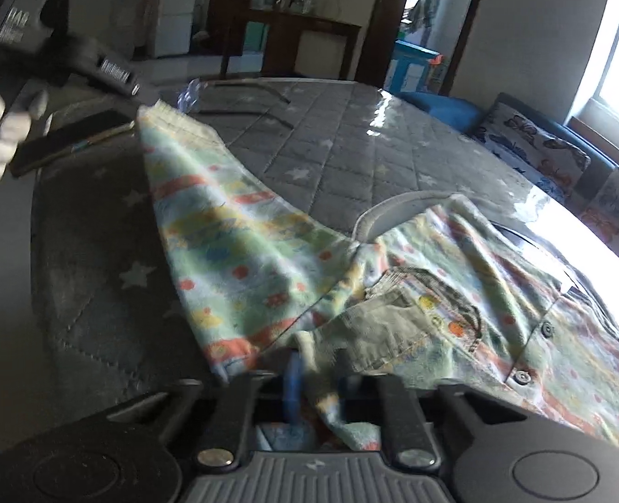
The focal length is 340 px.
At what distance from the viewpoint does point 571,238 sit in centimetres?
42.2

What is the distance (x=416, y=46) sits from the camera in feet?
10.722

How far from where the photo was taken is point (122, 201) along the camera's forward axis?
27.3 centimetres

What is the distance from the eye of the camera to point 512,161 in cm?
155.5

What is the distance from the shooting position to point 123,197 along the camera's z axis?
0.911 feet

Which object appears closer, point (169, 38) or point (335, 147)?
point (335, 147)

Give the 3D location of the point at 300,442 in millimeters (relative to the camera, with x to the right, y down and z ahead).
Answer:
(-4, 81, 130)

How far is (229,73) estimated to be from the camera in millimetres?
3740

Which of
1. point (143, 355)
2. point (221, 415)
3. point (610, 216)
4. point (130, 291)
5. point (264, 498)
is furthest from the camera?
point (610, 216)

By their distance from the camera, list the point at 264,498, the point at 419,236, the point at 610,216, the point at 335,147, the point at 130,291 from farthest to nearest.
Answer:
1. the point at 610,216
2. the point at 335,147
3. the point at 419,236
4. the point at 130,291
5. the point at 264,498

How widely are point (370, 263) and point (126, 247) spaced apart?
183 millimetres

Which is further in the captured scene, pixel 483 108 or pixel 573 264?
pixel 483 108

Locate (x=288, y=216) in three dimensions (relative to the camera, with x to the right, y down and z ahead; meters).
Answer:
(-0.017, -0.029, 0.277)

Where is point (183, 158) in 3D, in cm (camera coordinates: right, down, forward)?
(-10.4, -7.8, 26.6)

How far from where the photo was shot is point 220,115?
1.501 feet

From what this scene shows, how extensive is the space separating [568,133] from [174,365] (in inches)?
85.72

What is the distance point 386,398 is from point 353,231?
9.09 inches

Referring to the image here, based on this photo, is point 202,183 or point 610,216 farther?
point 610,216

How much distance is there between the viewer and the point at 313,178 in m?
0.358

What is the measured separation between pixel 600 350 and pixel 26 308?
0.500 metres

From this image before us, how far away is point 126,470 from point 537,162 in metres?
2.039

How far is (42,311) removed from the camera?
0.575 ft

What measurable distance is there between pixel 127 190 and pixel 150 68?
456.7 centimetres
